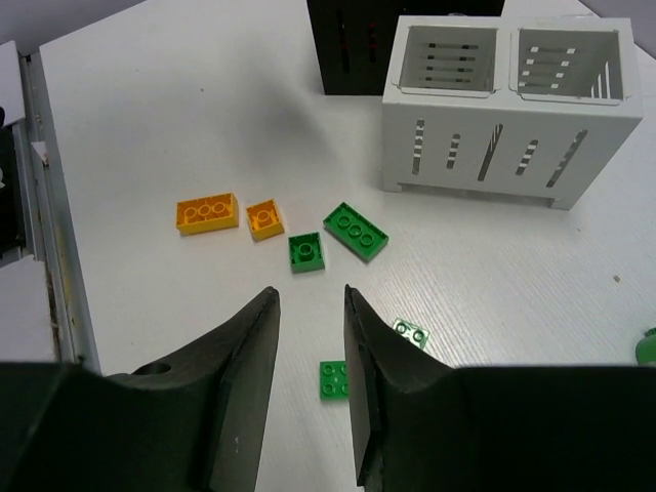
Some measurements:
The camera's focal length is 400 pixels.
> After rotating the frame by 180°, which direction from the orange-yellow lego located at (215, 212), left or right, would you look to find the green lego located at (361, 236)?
left
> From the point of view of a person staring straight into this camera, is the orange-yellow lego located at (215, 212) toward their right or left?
right
